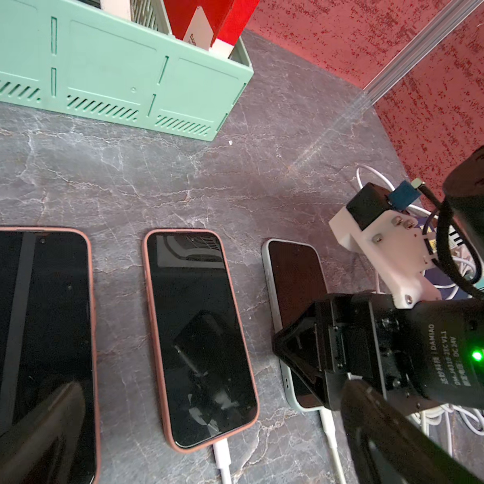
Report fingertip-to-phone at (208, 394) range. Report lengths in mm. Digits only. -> 114
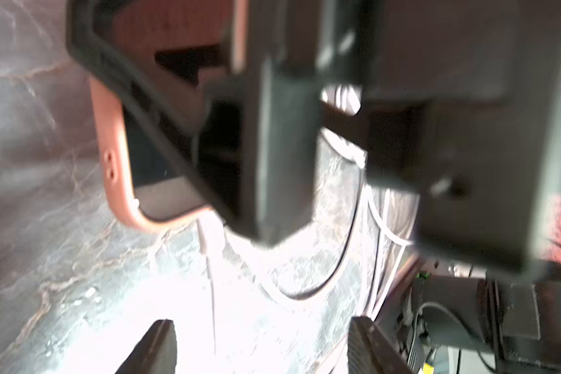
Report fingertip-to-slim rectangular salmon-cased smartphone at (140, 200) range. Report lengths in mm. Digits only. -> 50
